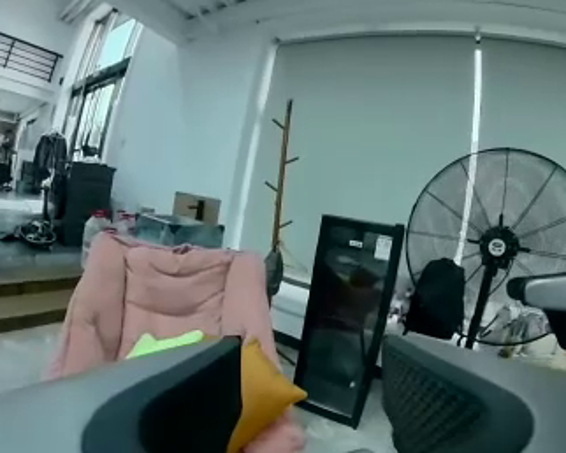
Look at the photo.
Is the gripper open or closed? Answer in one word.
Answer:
Open
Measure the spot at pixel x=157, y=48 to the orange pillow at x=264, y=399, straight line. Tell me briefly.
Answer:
That's roughly 3.80 m.
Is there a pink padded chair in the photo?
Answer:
Yes, there is a pink padded chair.
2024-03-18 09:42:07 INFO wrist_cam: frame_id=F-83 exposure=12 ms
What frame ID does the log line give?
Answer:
Frame ID F-83
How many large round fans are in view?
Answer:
There is one large round fan.
